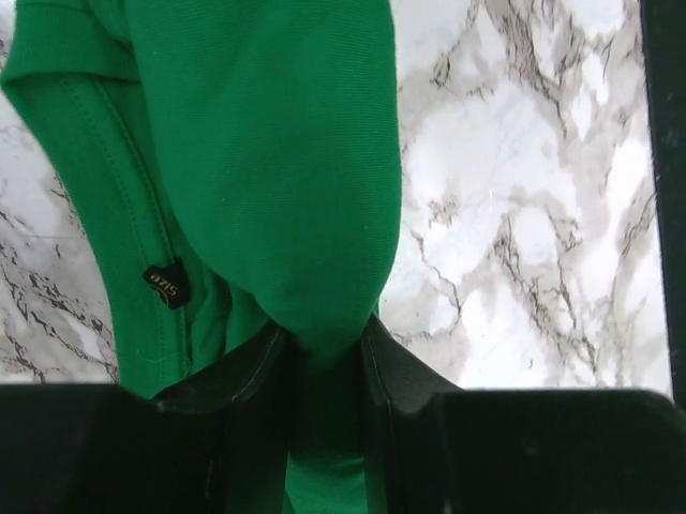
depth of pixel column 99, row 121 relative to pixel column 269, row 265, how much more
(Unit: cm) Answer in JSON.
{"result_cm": 2.4}

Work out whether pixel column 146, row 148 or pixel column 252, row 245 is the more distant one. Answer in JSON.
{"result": "pixel column 146, row 148"}

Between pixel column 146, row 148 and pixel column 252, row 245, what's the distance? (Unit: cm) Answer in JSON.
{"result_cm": 6.3}

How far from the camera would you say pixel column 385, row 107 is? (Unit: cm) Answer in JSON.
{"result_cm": 10.9}

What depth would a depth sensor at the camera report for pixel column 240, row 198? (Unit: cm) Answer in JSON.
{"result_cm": 11.2}

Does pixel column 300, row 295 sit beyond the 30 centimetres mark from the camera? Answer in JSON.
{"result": false}

